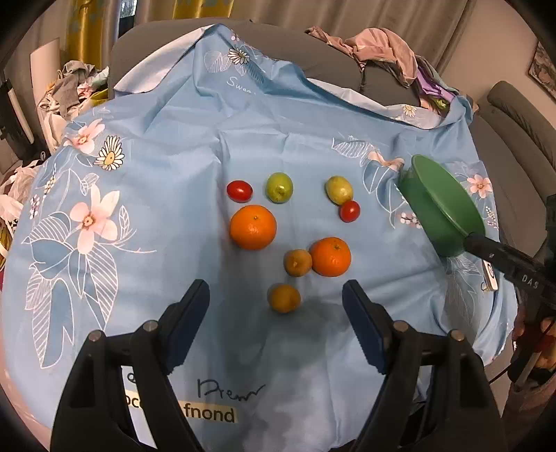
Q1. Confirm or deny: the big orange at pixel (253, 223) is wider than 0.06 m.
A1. no

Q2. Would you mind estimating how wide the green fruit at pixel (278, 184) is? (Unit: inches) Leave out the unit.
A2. 1.3

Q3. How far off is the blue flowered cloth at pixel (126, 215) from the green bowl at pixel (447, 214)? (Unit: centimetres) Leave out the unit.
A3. 40.5

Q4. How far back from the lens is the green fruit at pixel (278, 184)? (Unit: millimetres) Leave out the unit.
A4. 247

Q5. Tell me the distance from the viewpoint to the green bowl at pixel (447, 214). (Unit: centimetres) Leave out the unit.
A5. 22.6

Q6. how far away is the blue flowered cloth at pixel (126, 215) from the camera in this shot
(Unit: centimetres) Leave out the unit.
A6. 19.4

